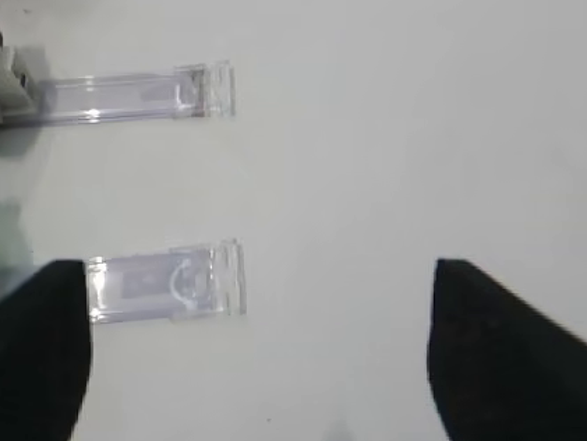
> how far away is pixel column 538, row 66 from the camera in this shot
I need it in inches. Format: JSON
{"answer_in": 16.4}
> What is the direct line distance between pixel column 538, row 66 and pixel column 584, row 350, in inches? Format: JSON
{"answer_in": 14.2}
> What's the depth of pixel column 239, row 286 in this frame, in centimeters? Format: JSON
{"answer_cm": 34.7}
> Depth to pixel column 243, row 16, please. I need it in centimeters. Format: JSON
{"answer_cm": 44.2}
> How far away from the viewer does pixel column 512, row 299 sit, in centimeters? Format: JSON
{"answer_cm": 10.3}
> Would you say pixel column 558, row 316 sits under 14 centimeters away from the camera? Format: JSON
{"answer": false}
